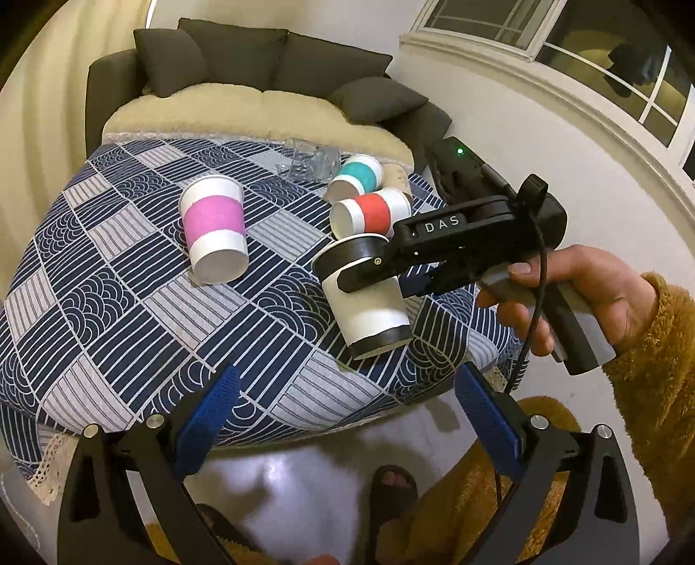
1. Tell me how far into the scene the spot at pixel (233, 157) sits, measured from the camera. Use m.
0.396 m
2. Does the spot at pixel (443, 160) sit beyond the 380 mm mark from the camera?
no
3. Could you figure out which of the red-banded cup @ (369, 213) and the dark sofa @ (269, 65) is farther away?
the dark sofa
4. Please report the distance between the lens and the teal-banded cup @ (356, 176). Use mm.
369 mm
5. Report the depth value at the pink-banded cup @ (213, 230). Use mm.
204 mm
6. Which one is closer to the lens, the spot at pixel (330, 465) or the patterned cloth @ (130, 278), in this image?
the patterned cloth @ (130, 278)
